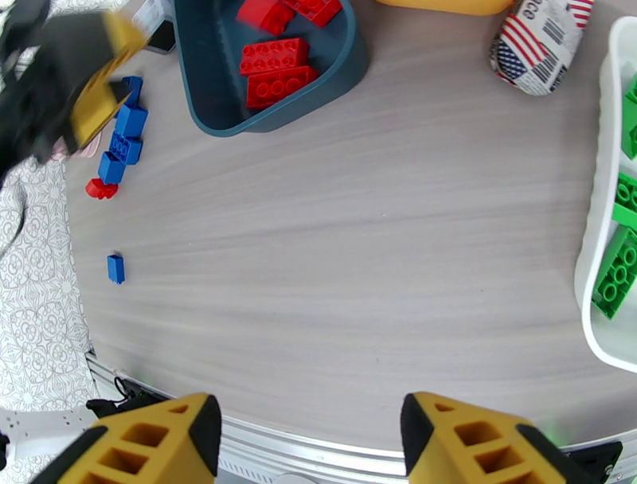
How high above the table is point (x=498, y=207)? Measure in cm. Point (x=498, y=207) is 0.0 centimetres above the table.
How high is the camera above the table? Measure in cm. The lens's height over the table is 26.1 centimetres.
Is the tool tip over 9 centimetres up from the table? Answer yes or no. yes
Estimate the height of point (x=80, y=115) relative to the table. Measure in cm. Point (x=80, y=115) is 16.2 centimetres above the table.
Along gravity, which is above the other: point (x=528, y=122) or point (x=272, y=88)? The one that's higher is point (x=272, y=88).
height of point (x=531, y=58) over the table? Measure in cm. Relative to the table, the height of point (x=531, y=58) is 2.8 centimetres.
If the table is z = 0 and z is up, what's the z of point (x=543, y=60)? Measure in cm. Relative to the table, the height of point (x=543, y=60) is 2.7 centimetres.
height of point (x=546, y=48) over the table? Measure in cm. Point (x=546, y=48) is 2.9 centimetres above the table.
